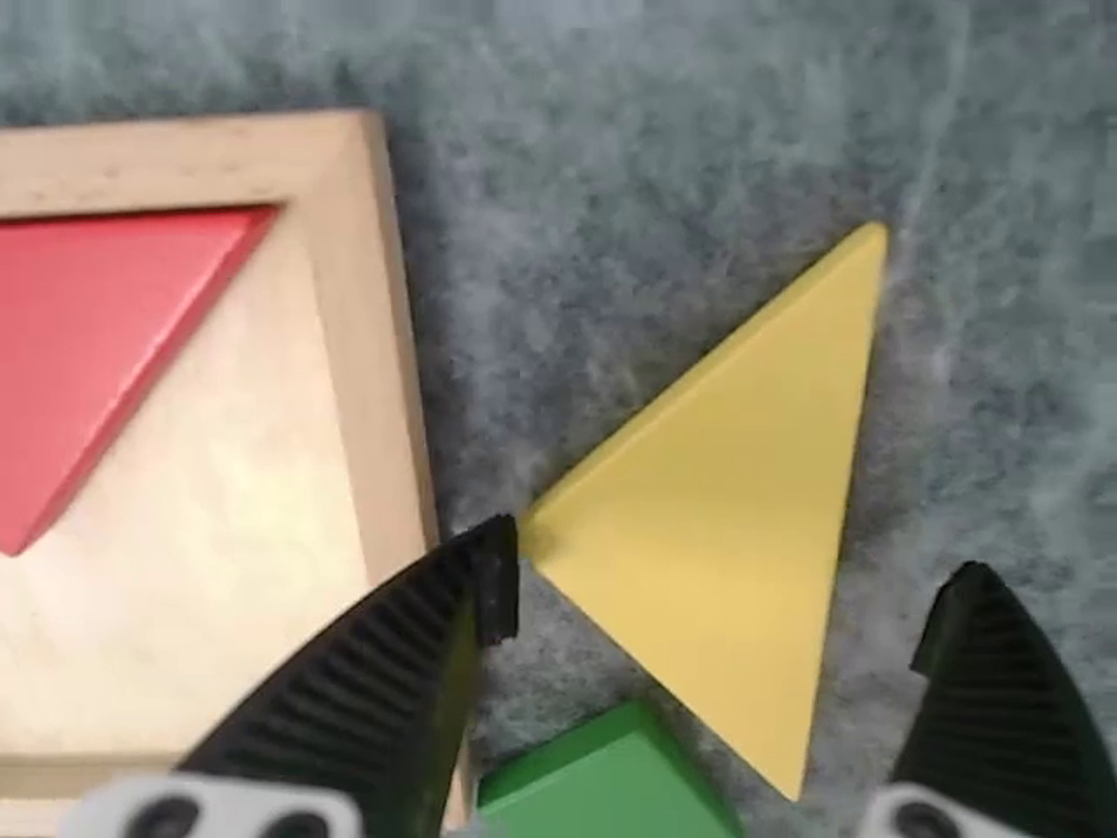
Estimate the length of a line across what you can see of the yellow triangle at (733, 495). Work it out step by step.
True size ≈ 4.0 cm
Endpoints: (571, 470), (845, 513)
Apparent size = √((845 − 571)² + (513 − 470)²) = 277 px
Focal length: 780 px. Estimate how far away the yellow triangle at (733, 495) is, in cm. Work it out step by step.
Depth = focal length × true size / apparent size = 780 × 4.0 / 277 = 11.3 cm
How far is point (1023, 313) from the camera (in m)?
0.111
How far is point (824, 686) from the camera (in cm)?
13.8
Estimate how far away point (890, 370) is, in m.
0.115
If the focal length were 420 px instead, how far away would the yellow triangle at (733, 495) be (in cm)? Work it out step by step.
Depth = focal length × true size / apparent size = 420 × 4.0 / 277 = 6.1 cm
